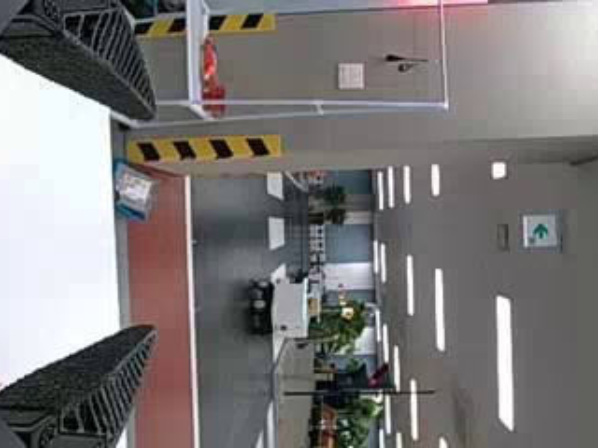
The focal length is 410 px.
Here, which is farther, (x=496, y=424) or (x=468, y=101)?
(x=496, y=424)

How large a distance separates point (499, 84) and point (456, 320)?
411.8 centimetres

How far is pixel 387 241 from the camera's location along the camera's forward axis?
9296 mm

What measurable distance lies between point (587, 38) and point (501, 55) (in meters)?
0.421

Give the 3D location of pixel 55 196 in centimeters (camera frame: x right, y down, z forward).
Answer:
(-22.4, -2.5, 38.0)

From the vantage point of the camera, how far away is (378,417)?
11.835 meters

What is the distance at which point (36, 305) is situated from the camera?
35.2 cm

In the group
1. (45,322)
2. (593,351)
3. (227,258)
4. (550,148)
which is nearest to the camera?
(45,322)

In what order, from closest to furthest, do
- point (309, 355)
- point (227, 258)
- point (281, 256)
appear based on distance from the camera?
point (227, 258)
point (281, 256)
point (309, 355)

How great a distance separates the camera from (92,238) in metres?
0.435

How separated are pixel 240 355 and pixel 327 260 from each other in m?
6.843

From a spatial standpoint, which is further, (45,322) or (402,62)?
(402,62)

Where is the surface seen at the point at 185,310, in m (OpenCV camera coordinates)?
(-0.789, 0.610, 2.875)

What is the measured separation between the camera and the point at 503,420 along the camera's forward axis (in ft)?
12.595

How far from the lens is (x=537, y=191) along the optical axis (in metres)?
3.130

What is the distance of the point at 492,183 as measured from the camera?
401.9 centimetres

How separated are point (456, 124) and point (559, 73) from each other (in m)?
0.555

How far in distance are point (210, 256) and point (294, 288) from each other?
1.947 m

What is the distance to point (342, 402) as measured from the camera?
41.251 feet

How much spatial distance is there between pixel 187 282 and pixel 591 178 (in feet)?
9.071

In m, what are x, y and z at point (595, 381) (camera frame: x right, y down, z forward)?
(1.903, 1.016, 2.497)

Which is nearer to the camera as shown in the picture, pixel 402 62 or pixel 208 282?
pixel 402 62

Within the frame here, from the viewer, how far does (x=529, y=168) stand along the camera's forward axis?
3253 millimetres
